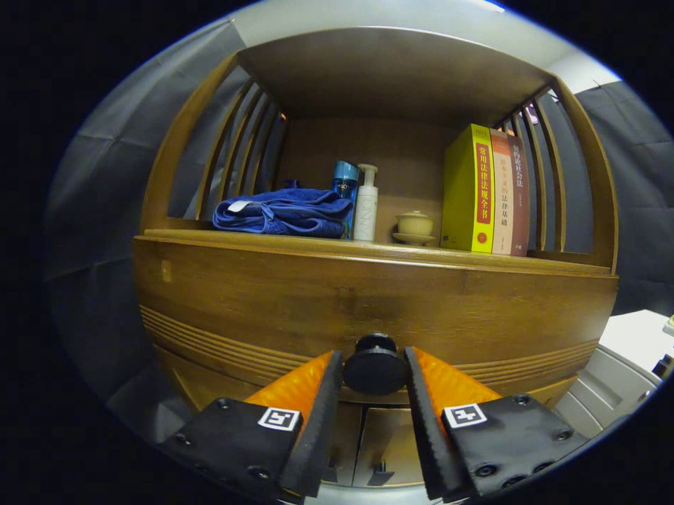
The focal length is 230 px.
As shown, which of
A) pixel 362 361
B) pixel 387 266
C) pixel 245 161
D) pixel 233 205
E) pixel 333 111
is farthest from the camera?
pixel 333 111

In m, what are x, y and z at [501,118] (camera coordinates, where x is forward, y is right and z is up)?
(0.367, 0.389, 0.403)

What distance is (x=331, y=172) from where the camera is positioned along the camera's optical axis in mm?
557

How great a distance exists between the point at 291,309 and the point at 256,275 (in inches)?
1.47

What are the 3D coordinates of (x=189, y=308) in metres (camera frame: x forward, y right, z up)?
(0.173, -0.137, -0.055)

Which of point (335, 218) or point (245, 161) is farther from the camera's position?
point (245, 161)

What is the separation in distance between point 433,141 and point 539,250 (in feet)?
1.394

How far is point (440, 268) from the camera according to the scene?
14.3 centimetres

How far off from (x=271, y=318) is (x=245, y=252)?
5.8cm

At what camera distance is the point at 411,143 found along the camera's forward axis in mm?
522

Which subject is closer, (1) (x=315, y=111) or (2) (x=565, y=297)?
(2) (x=565, y=297)

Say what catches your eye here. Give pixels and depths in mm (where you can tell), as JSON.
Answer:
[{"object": "blue bottle", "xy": [344, 184], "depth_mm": 465}, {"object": "white appliance", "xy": [626, 372]}, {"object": "white pump bottle", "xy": [366, 207], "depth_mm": 481}, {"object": "countertop", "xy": [310, 242], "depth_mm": 164}, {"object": "saucer", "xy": [414, 238], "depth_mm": 432}, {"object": "folded blue towel", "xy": [282, 211], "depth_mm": 277}]

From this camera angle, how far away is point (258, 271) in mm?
160

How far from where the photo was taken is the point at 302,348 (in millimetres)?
157

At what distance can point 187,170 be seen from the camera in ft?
2.454

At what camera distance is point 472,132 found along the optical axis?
1.081ft

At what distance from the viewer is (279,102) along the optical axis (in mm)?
471

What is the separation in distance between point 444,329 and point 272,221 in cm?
23.3
